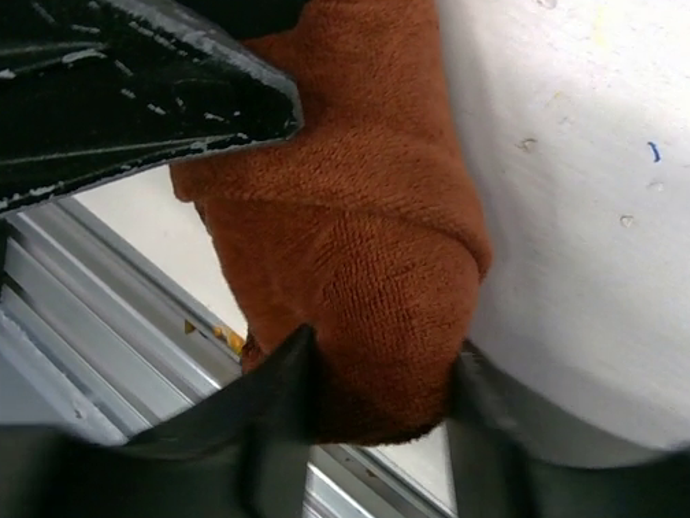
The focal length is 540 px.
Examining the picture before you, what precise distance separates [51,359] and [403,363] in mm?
245

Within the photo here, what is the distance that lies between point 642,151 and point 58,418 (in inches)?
11.92

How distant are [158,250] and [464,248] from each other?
156 mm

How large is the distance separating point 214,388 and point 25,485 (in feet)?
0.660

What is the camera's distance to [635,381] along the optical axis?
13.6cm

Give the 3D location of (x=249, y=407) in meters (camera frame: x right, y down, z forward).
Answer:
(-0.016, 0.024, 0.089)

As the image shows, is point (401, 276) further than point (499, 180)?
No

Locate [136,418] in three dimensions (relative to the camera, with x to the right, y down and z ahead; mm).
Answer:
(-99, 76, 260)

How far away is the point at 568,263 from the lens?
14.1 centimetres

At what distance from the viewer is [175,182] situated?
0.143 meters

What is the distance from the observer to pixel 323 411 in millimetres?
123

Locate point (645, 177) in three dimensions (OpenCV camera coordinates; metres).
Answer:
(0.074, -0.020, 0.127)

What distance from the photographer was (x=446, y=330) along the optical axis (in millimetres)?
116

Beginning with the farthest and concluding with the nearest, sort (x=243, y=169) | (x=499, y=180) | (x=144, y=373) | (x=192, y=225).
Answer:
(x=144, y=373)
(x=192, y=225)
(x=499, y=180)
(x=243, y=169)

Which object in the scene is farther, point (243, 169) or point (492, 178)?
point (492, 178)

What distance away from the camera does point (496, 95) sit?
14.5 centimetres

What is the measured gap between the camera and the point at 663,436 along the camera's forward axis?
0.134 m

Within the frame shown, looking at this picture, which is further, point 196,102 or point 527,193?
point 527,193

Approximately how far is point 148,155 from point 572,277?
10.8 cm

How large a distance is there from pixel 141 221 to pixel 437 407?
0.171 meters

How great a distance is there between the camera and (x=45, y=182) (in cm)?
10.9

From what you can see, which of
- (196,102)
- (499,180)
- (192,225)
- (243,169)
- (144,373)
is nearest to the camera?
(196,102)

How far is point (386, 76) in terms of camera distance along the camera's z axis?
0.124 m
